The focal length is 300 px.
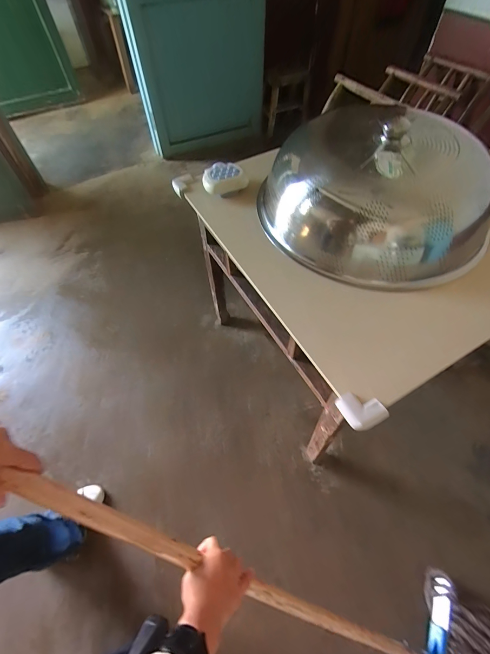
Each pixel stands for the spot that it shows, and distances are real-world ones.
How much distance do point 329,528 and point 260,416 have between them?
1.406 ft

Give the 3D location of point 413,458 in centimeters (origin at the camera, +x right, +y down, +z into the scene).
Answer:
(62.1, 48.5, 112.0)

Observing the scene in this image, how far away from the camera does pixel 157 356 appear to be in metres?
1.39

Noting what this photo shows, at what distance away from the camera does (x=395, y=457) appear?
112.6cm

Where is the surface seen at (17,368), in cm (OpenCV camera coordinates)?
(-101.4, 18.4, 135.2)

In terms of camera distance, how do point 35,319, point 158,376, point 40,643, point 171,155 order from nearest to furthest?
point 40,643 < point 158,376 < point 35,319 < point 171,155

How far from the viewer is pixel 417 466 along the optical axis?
3.641ft

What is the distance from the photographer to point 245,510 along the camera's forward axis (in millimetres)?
1046

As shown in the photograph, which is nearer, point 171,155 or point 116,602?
point 116,602

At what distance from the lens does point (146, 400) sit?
1274 mm

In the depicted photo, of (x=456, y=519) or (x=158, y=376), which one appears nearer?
(x=456, y=519)

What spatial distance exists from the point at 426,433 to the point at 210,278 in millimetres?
1014

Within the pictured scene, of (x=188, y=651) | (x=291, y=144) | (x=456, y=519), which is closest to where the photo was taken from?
(x=188, y=651)

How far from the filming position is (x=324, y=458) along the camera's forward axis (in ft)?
3.65

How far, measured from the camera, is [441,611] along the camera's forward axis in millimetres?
857

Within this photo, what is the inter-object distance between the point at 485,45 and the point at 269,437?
191.3cm

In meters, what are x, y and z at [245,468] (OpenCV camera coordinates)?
(0.001, 0.507, 1.091)

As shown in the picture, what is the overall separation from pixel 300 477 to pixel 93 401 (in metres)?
0.90

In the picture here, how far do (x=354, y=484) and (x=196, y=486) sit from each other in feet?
1.84

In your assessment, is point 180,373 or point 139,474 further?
point 180,373

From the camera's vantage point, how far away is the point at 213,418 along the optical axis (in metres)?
1.20

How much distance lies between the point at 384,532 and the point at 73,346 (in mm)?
1443

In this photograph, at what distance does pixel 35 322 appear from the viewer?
147.5 cm
